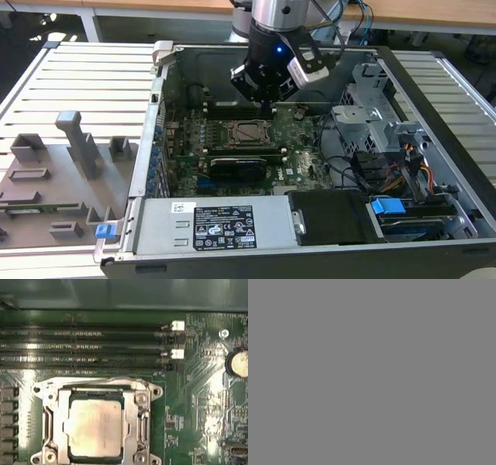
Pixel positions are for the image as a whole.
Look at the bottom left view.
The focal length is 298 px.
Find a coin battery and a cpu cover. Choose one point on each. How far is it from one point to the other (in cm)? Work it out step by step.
Coin battery: at (241, 364), depth ≈ 22.7 cm
Cpu cover: at (94, 391), depth ≈ 23.2 cm
Offset across the image ≈ 11.5 cm
Depth offset = 23.2 - 22.7 = 0.5 cm
Distance = √(offset across the image² + depth offset²) = √(11.5² + 0.5²) = 11.5 cm
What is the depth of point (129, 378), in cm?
23.2
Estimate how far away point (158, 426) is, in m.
0.233
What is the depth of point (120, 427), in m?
0.226
